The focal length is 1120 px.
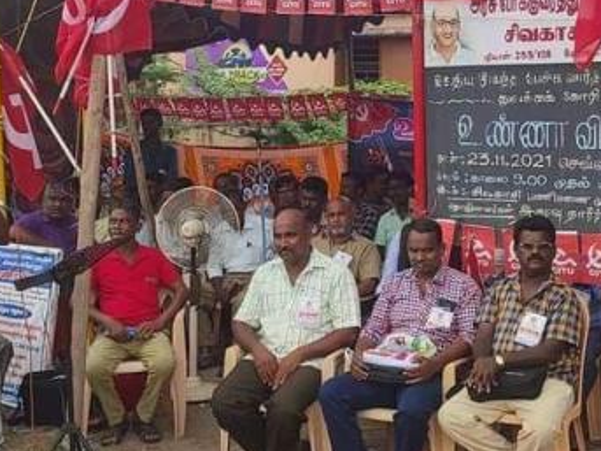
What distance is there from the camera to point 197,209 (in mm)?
6709

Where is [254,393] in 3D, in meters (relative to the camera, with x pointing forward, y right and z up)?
(5.24, -0.20, -0.77)

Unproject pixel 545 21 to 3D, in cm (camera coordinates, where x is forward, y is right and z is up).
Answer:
(506, 114, 94)

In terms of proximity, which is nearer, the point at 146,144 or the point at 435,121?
the point at 435,121

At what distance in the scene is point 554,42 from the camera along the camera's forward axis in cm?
505

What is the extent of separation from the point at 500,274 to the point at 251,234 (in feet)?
9.72

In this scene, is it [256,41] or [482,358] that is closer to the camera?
[482,358]

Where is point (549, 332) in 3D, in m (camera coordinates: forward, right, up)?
(4.68, 1.05, -0.45)

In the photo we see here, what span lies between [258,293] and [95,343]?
1.07 m

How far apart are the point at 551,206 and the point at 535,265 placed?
0.44m

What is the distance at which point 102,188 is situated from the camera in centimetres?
894

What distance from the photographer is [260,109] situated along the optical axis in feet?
37.1

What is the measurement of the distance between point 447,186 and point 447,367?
1.05 meters

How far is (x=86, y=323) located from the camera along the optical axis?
5804 mm

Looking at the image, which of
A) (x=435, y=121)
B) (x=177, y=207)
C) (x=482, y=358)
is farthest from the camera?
(x=177, y=207)

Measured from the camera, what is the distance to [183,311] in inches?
247

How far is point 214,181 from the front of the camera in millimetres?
10383

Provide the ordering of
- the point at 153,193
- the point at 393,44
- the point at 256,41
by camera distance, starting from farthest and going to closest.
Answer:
the point at 393,44 > the point at 256,41 > the point at 153,193

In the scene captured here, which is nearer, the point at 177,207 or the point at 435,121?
the point at 435,121

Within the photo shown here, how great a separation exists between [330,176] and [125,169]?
2.06m

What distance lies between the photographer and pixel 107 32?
5.57m

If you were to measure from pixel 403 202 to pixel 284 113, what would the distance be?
140 inches

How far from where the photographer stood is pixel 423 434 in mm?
4868
